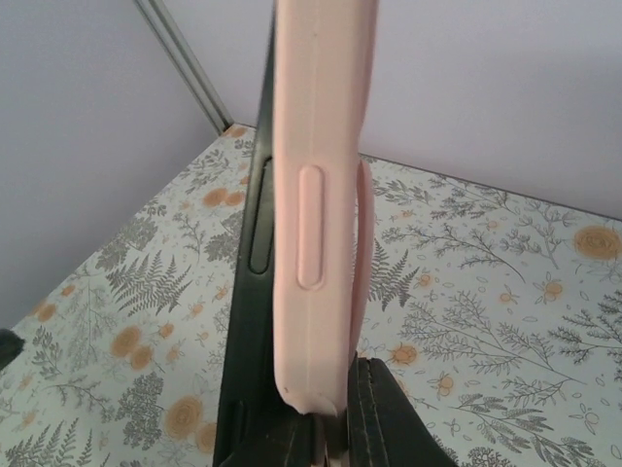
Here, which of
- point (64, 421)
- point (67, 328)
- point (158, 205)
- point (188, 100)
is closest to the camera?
point (64, 421)

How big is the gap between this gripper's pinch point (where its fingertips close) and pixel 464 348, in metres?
0.303

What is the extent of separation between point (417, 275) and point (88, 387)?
0.394m

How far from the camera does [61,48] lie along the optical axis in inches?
23.45

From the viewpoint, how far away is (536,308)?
35.8 cm

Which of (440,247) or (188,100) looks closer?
(440,247)

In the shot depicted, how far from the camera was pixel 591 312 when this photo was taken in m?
0.340

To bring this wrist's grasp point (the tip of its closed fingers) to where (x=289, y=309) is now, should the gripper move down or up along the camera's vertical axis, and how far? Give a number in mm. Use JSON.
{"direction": "up", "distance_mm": 23}

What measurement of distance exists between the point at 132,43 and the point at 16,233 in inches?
13.16

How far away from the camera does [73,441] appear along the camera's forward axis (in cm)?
44.6

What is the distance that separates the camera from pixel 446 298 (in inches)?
15.65

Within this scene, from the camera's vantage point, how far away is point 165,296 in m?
0.540

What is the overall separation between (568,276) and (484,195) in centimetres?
13.0

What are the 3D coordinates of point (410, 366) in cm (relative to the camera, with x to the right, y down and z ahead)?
(8.9, 11.9, 36.8)

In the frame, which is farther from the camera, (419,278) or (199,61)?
(199,61)

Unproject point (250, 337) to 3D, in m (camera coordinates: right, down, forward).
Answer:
(-0.010, 0.017, 0.070)

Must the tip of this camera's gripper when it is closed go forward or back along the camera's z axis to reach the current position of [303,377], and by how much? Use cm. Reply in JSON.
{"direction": "back", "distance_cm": 2.9}

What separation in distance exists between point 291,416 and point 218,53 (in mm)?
672

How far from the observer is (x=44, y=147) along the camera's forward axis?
618 mm

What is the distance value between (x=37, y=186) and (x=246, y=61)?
14.08 inches

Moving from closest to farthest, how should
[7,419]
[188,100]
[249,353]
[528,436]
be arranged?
[249,353] < [528,436] < [7,419] < [188,100]

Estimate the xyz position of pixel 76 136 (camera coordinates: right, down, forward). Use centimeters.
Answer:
(-35.4, -14.6, 64.4)

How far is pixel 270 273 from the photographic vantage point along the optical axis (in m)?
0.070

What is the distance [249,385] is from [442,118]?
43.2 centimetres

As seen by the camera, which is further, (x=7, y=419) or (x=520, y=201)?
(x=7, y=419)

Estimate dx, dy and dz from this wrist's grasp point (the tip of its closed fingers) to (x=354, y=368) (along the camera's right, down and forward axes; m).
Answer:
(0.002, -0.008, -0.013)

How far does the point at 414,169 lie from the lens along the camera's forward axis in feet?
1.724
